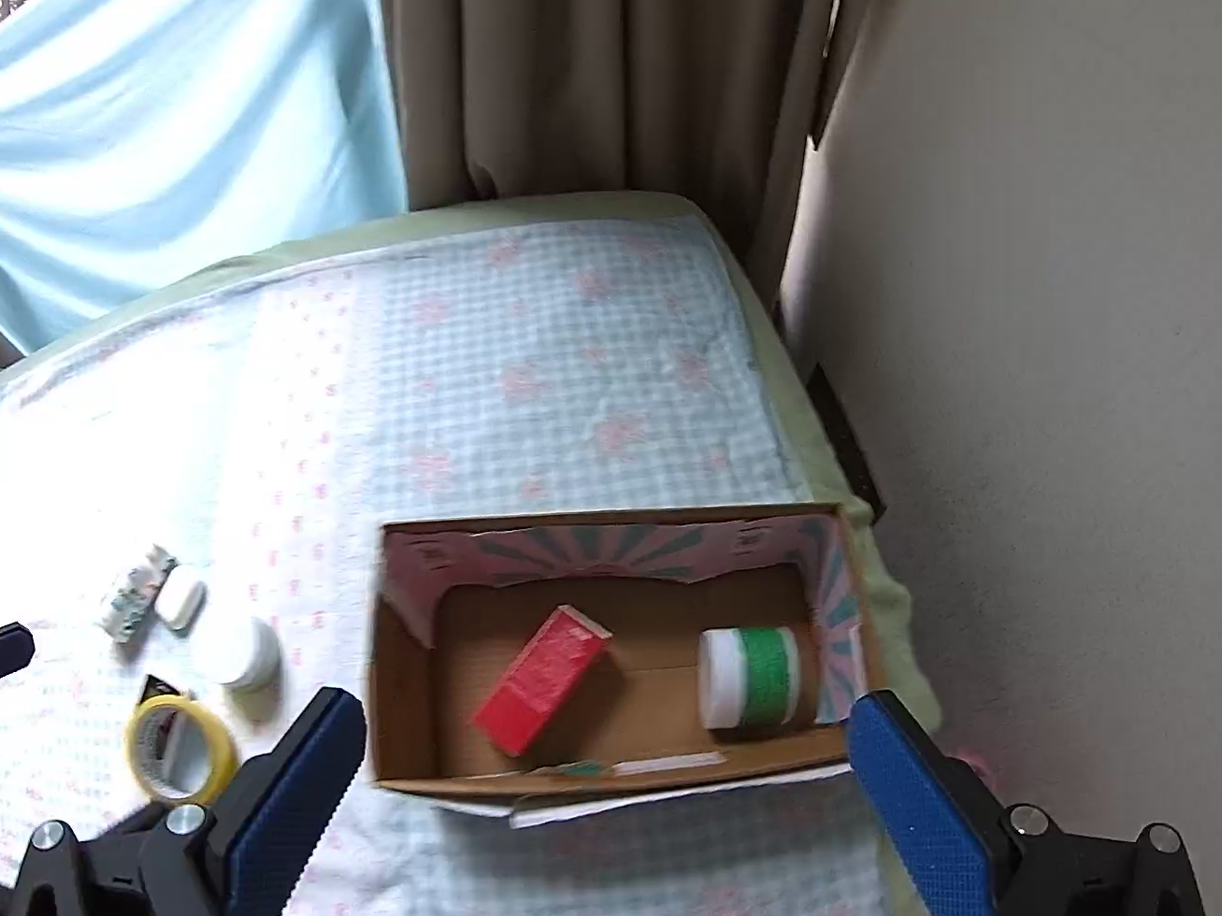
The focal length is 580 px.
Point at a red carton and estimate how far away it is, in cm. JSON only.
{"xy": [567, 643], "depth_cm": 39.3}
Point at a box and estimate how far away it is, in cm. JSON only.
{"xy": [463, 588], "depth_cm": 44.7}
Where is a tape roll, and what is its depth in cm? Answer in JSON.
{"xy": [178, 744], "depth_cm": 38.8}
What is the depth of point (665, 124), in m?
0.649
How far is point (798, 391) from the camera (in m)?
0.574
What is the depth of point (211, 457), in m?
0.506
